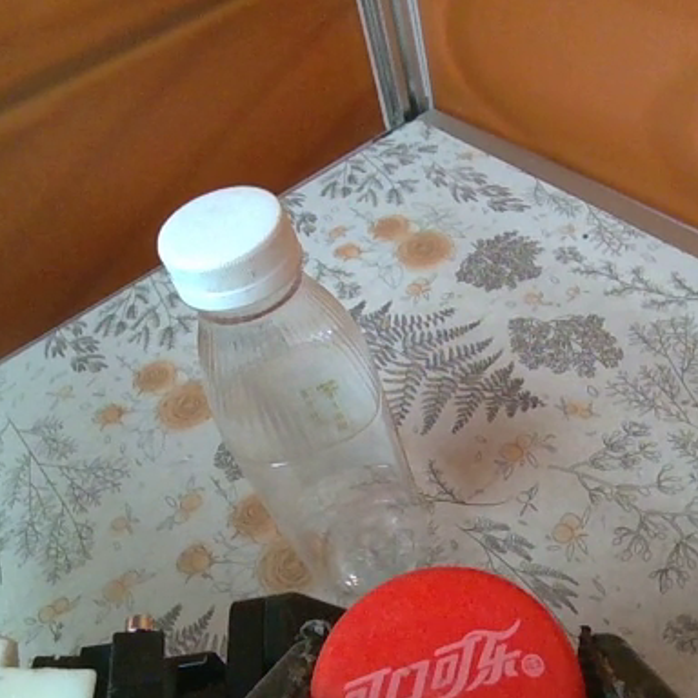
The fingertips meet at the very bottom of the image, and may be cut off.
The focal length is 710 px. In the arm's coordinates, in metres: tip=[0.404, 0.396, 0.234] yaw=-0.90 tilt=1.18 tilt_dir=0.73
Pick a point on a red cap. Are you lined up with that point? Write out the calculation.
Red cap: at (446, 691)
Spot straight below the gripper: (453, 672)
Gap right in the image ≈ 0.002 m
Gap up in the image ≈ -0.010 m
Image right, in the arm's axes = (cos(yaw), sin(yaw)) = (cos(-0.90), sin(-0.90)) = (0.622, -0.783)
Image up, in the arm's axes = (-sin(yaw), cos(yaw)) = (0.783, 0.622)
Move = gap right × image right + gap up × image up = 0.002 × (0.622, -0.783) + (-0.010) × (0.783, 0.622) = (-0.007, -0.008) m
Goal = tip + move = (0.404, 0.396) + (-0.007, -0.008) = (0.397, 0.388) m
Length of the move = √((-0.007)² + (-0.008)²) = 0.011 m
Lined up (within 0.02 m)? 0.011 < 0.02, so yes
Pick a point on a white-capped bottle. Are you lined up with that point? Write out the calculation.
White-capped bottle: at (293, 411)
Spot straight below the gripper: (453, 672)
Gap right in the image ≈ -0.066 m
Gap up in the image ≈ 0.132 m
Image right, in the arm's axes = (cos(yaw), sin(yaw)) = (cos(-0.90), sin(-0.90)) = (0.622, -0.783)
Image up, in the arm's axes = (-sin(yaw), cos(yaw)) = (0.783, 0.622)
Move = gap right × image right + gap up × image up = -0.066 × (0.622, -0.783) + 0.132 × (0.783, 0.622) = (0.062, 0.134) m
Goal = tip + move = (0.404, 0.396) + (0.062, 0.134) = (0.466, 0.530) m
Length of the move = √(0.062² + 0.134²) = 0.148 m
Lined up (within 0.02 m)? 0.148 ≥ 0.02, so no
